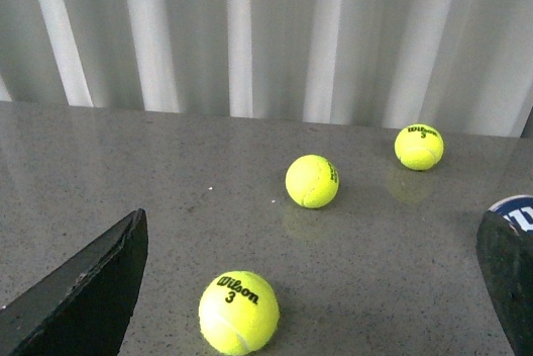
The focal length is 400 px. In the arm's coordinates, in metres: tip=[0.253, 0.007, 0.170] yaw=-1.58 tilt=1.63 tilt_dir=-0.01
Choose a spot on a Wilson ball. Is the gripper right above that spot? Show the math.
Wilson ball: at (238, 312)
Going straight down, the gripper lands: below the image
Gap right in the image ≈ -0.029 m
Gap up in the image ≈ 0.144 m
Image right, in the arm's axes = (cos(yaw), sin(yaw)) = (cos(-1.58), sin(-1.58)) = (-0.009, -1.000)
Image up, in the arm's axes = (-sin(yaw), cos(yaw)) = (1.000, -0.009)
Move = gap right × image right + gap up × image up = -0.029 × (-0.009, -1.000) + 0.144 × (1.000, -0.009) = (0.144, 0.028) m
Target = tip + move = (0.253, 0.007) + (0.144, 0.028) = (0.397, 0.035) m
Distance to move = √(0.144² + 0.028²) = 0.147 m
Lined up (within 0.02 m)? 0.147 ≥ 0.02, so no
